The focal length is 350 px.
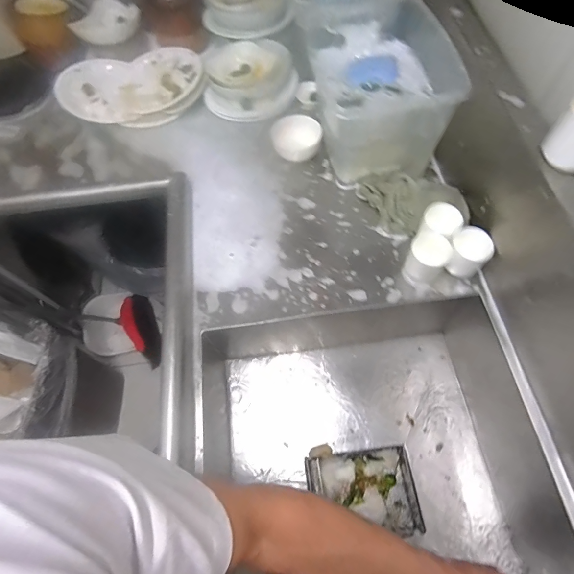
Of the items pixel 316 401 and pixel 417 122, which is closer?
pixel 417 122

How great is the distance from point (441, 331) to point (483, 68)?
1.658 feet

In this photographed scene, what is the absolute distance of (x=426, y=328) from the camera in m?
0.79

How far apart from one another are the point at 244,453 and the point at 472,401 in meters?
0.49

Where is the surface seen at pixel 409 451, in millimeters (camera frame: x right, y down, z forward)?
(250, 337, 708)

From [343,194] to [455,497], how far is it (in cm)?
64.4

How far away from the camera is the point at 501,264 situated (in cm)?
57.0

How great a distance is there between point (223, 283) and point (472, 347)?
0.54 m

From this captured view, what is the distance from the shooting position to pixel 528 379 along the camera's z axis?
0.55m

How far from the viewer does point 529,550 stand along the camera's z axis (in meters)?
0.60

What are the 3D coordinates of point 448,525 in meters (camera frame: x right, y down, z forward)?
(0.304, 0.450, 0.645)

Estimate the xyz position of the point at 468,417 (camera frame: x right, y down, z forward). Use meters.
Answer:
(0.379, 0.272, 0.722)

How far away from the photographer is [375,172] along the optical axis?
742 millimetres

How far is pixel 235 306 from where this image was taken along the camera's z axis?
0.65 metres

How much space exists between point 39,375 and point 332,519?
2.949 feet

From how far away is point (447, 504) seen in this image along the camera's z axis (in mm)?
657

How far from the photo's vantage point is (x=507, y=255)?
22.00 inches

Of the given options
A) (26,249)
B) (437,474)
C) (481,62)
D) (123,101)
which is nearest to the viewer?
(481,62)

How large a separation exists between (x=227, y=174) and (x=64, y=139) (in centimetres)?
43.9

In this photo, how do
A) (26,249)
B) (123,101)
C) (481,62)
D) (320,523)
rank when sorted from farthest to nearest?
1. (26,249)
2. (123,101)
3. (481,62)
4. (320,523)

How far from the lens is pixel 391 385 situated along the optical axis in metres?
0.76

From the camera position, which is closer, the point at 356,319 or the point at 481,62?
the point at 481,62

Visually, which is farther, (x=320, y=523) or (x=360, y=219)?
(x=360, y=219)
